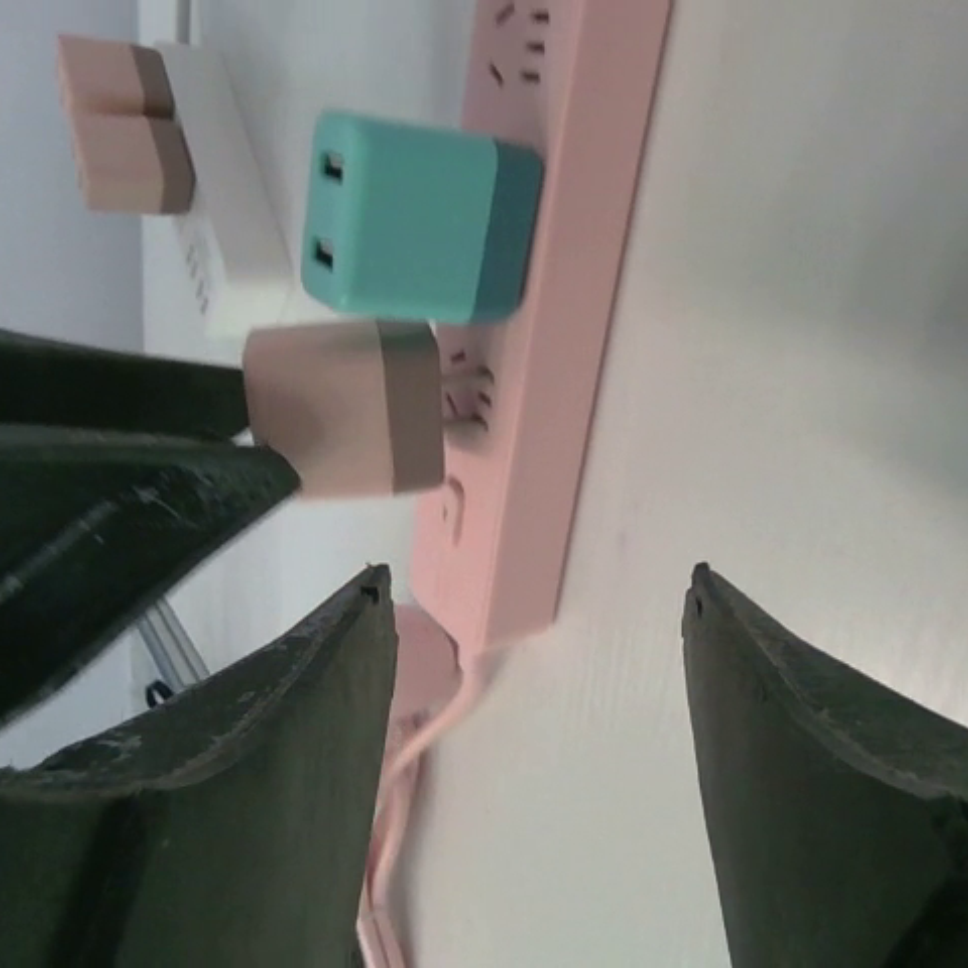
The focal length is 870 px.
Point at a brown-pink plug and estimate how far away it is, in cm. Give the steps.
Location: (343, 378)
Endpoints: (251, 414), (442, 404)
Size in the image = sqrt((442 - 251)^2 + (414 - 404)^2) = 191 px
Physical size: about 4.4 cm
Depth = focal length * physical size / size in the image = 870 * 4.4 / 191 = 20.0 cm
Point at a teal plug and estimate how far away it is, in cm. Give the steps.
Location: (420, 206)
Endpoints: (307, 206), (532, 242)
Size in the image = sqrt((532 - 307)^2 + (242 - 206)^2) = 228 px
Physical size: about 5.0 cm
Depth = focal length * physical size / size in the image = 870 * 5.0 / 228 = 19.1 cm
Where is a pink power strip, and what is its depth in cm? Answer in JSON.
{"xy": [563, 75], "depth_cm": 19.1}
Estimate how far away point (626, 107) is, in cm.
20.1
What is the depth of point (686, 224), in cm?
20.2
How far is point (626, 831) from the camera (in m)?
0.242
